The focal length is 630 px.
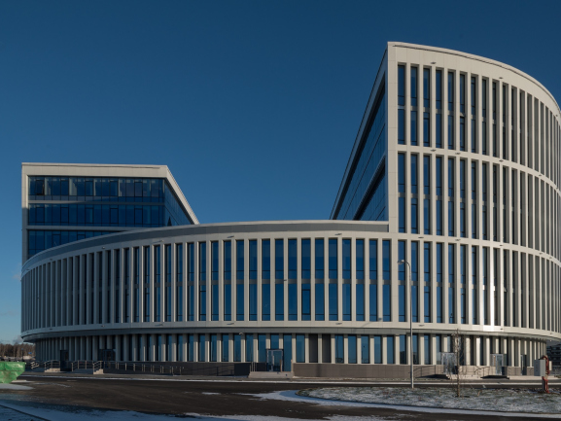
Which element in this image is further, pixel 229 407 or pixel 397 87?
pixel 397 87

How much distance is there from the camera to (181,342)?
63.7 metres

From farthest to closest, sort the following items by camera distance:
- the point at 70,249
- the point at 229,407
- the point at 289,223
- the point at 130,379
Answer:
the point at 70,249, the point at 289,223, the point at 130,379, the point at 229,407

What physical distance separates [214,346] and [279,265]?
10.5m

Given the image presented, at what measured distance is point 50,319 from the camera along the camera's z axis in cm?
7898

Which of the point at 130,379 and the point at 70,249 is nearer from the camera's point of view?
the point at 130,379

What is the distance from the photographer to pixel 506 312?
6265cm

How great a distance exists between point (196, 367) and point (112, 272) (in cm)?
1537

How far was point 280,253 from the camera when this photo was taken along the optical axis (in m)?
60.5

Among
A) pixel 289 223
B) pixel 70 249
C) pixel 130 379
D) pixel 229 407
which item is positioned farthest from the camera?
pixel 70 249

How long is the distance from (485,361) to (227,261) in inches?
1062

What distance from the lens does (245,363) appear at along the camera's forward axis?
6004 cm

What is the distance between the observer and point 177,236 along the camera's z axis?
64672 millimetres

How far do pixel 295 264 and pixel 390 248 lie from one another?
30.1 ft

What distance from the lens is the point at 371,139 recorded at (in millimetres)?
71400

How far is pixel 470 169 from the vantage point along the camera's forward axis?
6219cm

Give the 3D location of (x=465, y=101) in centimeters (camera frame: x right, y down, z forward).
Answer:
(1853, -1092, 6307)

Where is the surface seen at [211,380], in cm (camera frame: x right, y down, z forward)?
(-555, 1370, 5081)

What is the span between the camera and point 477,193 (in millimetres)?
62431

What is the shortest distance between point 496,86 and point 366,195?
1915cm

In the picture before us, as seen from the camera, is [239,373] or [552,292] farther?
[552,292]

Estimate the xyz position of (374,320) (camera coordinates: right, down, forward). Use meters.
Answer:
(8.79, 10.24, 58.66)

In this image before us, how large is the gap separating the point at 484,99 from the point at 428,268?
61.3ft
